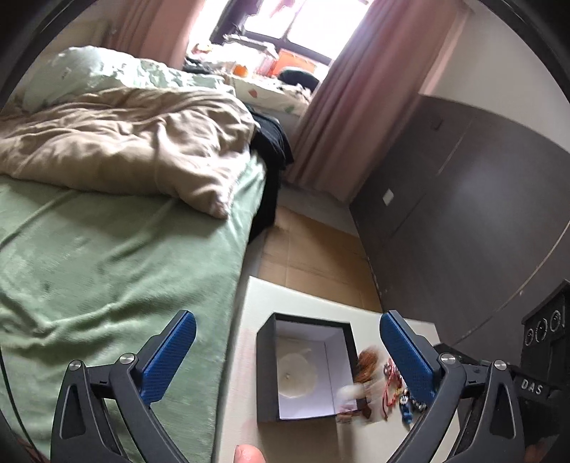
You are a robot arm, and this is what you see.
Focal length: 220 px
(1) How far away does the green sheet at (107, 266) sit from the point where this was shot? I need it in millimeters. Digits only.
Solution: 217
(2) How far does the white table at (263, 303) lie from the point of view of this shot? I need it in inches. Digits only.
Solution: 11.8
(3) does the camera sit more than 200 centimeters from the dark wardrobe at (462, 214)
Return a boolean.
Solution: False
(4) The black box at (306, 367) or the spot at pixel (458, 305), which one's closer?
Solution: black box at (306, 367)
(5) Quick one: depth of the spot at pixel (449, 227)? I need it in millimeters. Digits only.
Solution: 792
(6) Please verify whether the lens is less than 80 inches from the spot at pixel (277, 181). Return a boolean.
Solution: True
